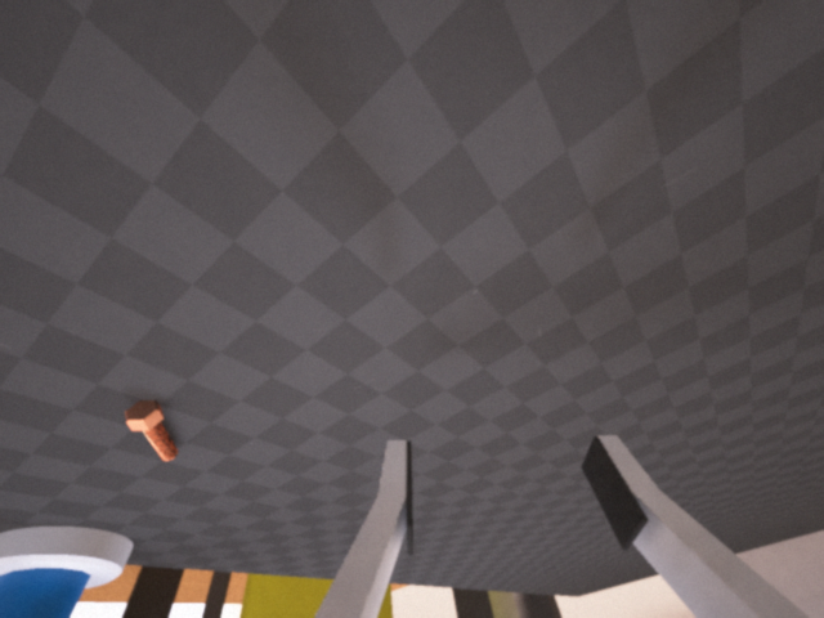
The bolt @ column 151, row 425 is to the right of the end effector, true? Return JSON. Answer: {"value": false}
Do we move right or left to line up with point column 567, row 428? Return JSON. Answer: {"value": "right"}
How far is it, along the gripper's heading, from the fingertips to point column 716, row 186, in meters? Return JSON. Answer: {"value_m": 0.058}
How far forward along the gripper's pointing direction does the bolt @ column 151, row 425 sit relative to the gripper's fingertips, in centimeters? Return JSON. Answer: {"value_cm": 3.3}
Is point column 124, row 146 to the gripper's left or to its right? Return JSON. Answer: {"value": "left"}
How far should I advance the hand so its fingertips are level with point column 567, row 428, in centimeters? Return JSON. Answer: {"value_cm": 8.8}
